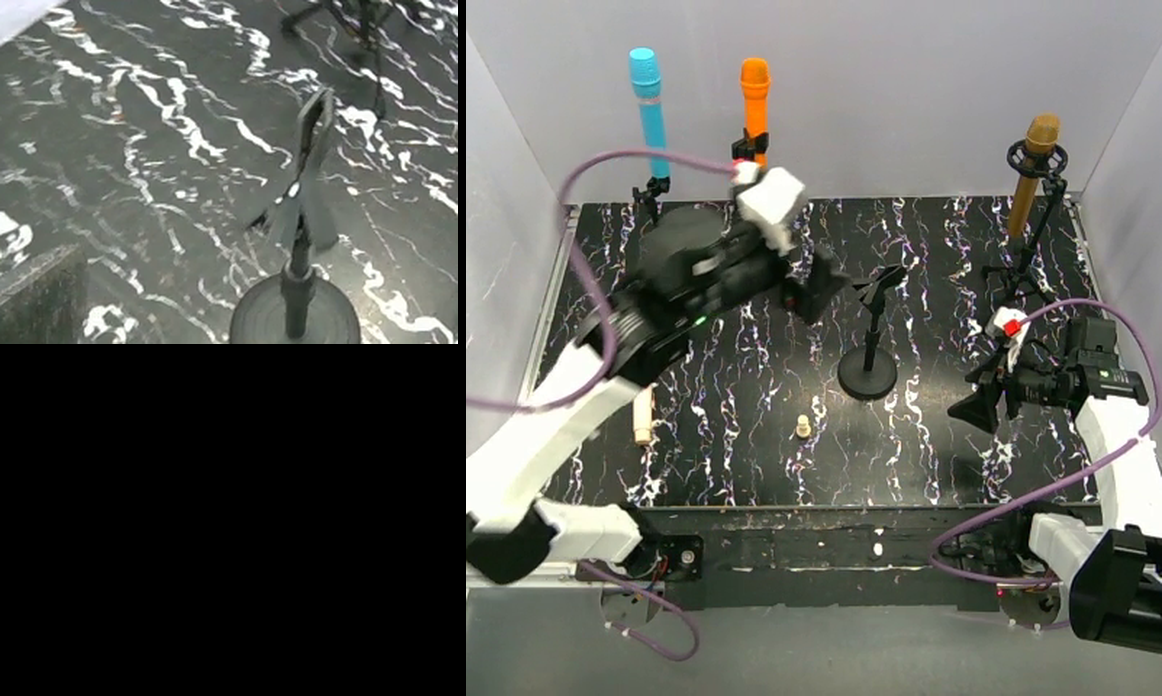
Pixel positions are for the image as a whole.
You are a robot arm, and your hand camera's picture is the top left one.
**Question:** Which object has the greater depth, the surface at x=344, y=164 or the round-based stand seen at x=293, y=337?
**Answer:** the surface at x=344, y=164

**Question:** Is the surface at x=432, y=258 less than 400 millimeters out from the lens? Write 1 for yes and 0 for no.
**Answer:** 0

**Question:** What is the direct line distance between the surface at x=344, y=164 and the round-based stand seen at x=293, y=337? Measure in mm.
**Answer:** 186 millimeters

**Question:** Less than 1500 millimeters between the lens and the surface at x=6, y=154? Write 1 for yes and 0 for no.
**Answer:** 1

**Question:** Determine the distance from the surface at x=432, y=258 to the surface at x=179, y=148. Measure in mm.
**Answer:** 265 millimeters

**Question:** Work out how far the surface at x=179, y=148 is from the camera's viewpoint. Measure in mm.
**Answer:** 648 millimeters

